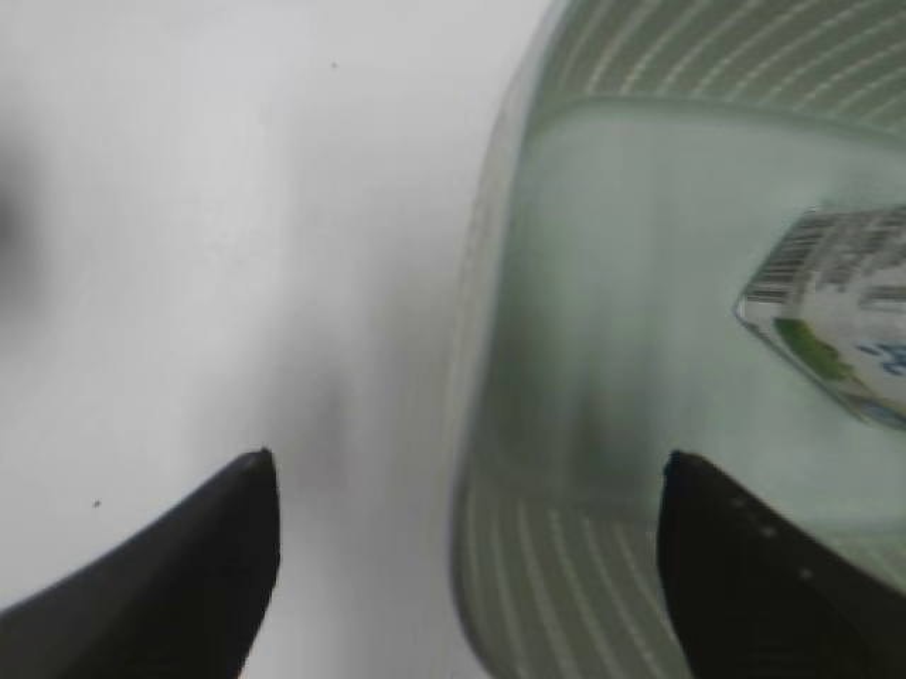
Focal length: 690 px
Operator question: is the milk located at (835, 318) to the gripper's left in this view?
no

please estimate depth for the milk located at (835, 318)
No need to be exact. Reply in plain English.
The milk located at (835, 318) has a depth from the camera of 7 inches.

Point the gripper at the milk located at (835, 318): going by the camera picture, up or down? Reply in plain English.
For the jaws to point directly at the milk located at (835, 318), the camera frame direction is up.

